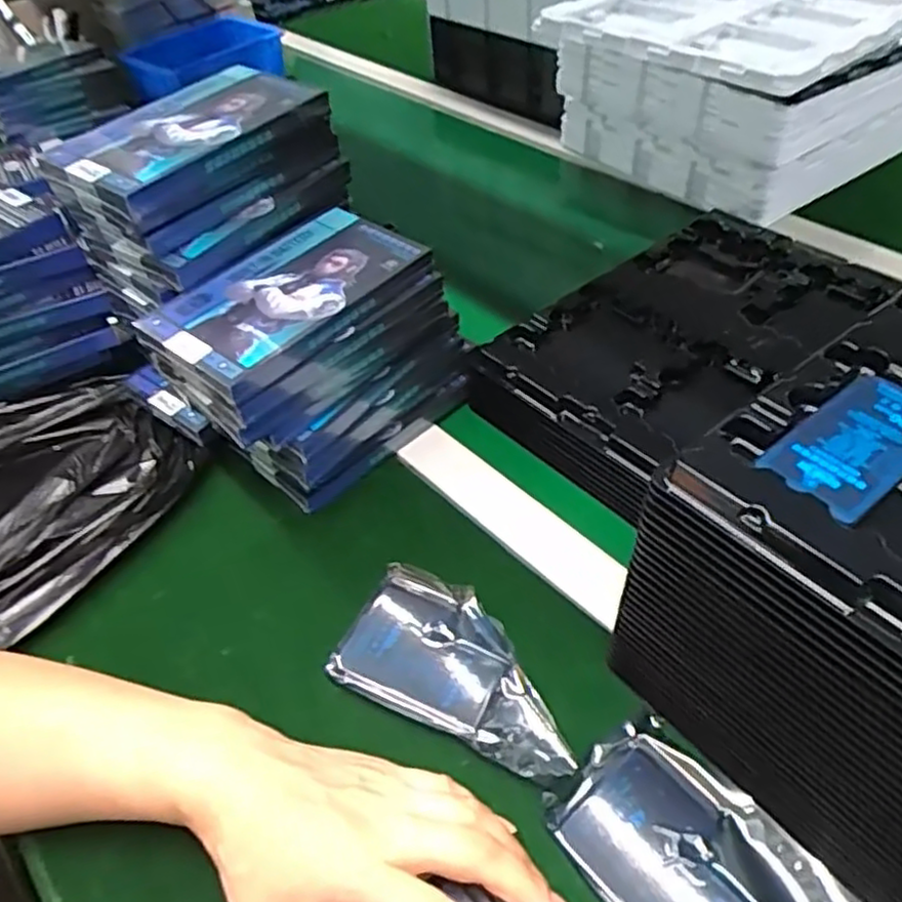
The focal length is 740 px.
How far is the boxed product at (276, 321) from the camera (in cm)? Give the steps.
Endpoints: (181, 366), (403, 237)
Actual span ≈ 16.2 cm
Span in the image = √((403 - 181)² + (366 - 237)²) = 257 px
Distance = focal length · actual span / span in the image = 740 · 16.2 / 257 = 46.6 cm
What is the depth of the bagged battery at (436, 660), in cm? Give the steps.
Endpoints: (338, 644), (578, 766)
Actual span ≈ 15.3 cm
Span in the image = √((578 - 338)² + (766 - 644)²) = 269 px
Distance = focal length · actual span / span in the image = 740 · 15.3 / 269 = 42.1 cm
